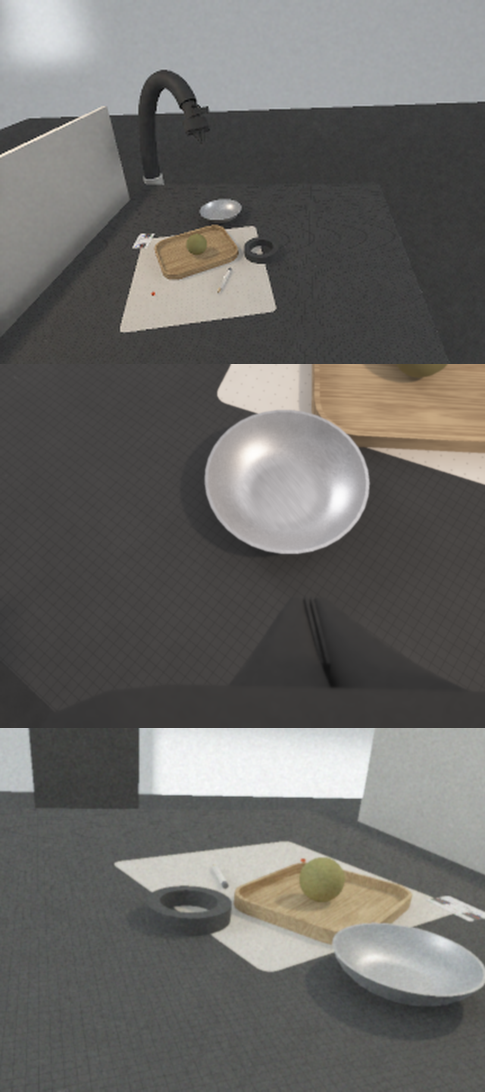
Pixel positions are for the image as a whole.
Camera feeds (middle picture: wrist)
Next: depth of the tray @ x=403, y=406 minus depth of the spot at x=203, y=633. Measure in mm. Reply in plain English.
The front-to-back separation from the spot at x=203, y=633 back to the tray @ x=403, y=406 is 82 millimetres.

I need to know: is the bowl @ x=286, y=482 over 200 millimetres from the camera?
Yes.

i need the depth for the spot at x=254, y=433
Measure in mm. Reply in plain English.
The camera sees the spot at x=254, y=433 at a depth of 398 millimetres.

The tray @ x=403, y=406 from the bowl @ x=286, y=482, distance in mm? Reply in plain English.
Between the tray @ x=403, y=406 and the bowl @ x=286, y=482, the distance is 167 millimetres.

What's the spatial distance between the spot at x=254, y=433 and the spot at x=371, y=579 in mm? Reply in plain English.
The spot at x=254, y=433 and the spot at x=371, y=579 sit about 190 millimetres from each other.

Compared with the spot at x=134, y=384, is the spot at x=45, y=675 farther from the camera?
No.

